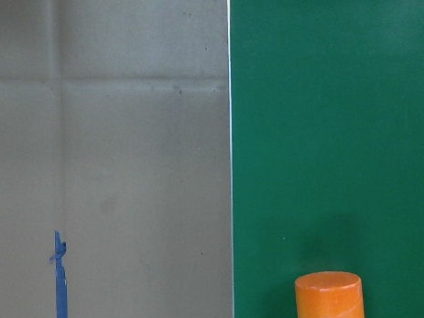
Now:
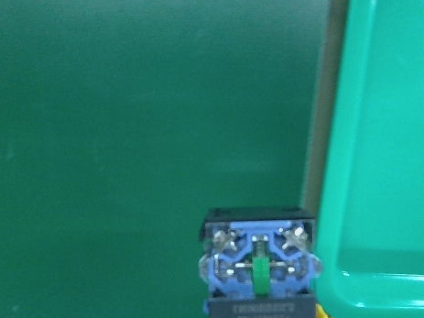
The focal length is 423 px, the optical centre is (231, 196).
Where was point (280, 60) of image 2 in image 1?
[409, 105]
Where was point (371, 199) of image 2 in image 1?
out of view
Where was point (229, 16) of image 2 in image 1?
[376, 84]
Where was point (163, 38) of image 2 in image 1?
[338, 101]
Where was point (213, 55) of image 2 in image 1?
[368, 107]
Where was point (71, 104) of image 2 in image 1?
[289, 145]
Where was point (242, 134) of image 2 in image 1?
[390, 152]
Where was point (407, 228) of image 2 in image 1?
out of view
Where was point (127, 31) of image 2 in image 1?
[318, 100]
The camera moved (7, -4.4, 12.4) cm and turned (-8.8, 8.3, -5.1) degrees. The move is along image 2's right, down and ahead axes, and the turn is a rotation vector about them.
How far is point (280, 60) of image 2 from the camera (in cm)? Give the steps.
Match in image 1: (409, 105)
Lens distortion: small
With the camera's turn undone = (409, 105) rotated by (8.8, -8.3, 5.1) degrees = (356, 54)
Disparity in x = 356 - 280 = 76 px
Pixels from centre = 356 - 231 = 125 px
Depth = (focal length * move right - pixels from centre * move ahead) / disparity = (423 * 7 - 125 * 12.4) / 76 = (2961 - 1550) / 76 = 1411 / 76 = 18.6 cm
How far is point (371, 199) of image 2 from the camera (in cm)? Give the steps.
Match in image 1: out of view, so can't triangulate
Depth ~ 27.7 cm
